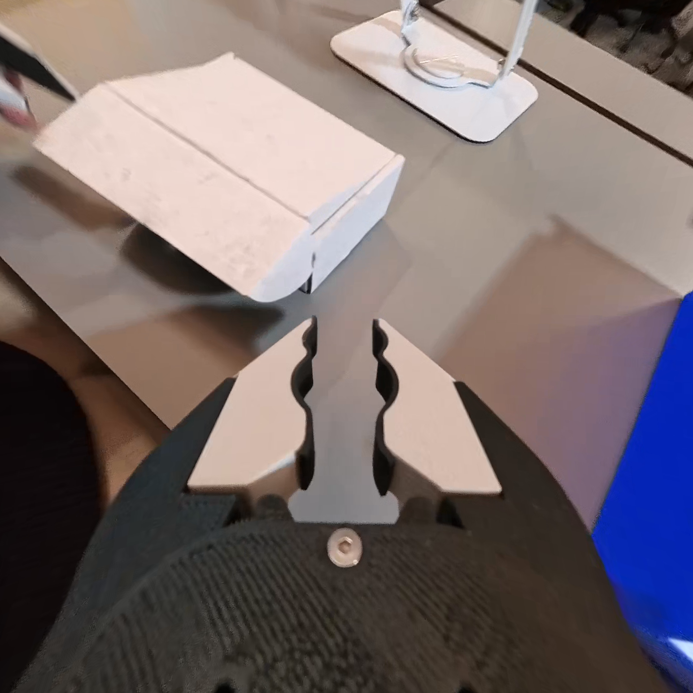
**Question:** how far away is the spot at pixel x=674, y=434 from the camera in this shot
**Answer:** Around 173 mm.

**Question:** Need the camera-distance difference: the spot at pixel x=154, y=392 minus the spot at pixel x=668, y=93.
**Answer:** Around -243 mm.

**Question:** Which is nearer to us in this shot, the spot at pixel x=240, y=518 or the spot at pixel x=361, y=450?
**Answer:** The spot at pixel x=240, y=518.

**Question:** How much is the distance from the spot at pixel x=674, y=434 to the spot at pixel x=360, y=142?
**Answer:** Around 267 mm.

